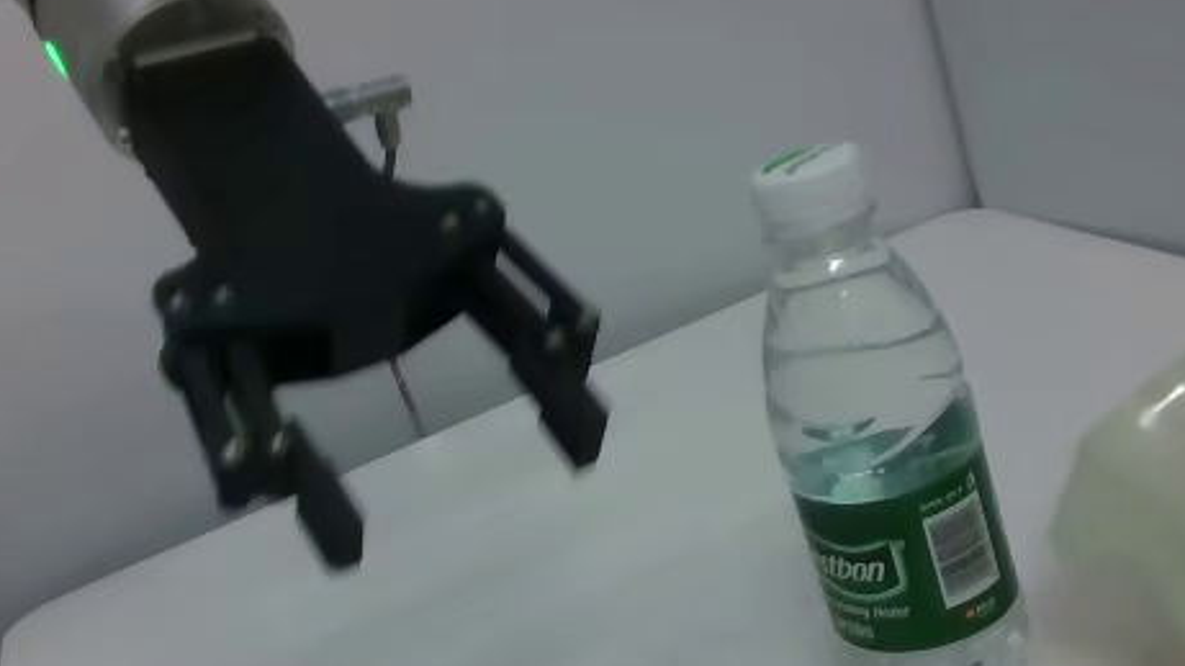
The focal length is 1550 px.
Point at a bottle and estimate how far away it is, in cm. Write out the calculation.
Pixel: (872, 412)
Edges: (783, 460), (973, 402)
Apparent span = sqrt((973 - 783)^2 + (460 - 402)^2) = 199 px
True span ≈ 5.8 cm
Distance = focal length * true span / apparent span = 1550 * 5.8 / 199 = 45.2 cm
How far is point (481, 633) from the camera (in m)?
0.642
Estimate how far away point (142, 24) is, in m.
0.395
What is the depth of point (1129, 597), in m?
0.516
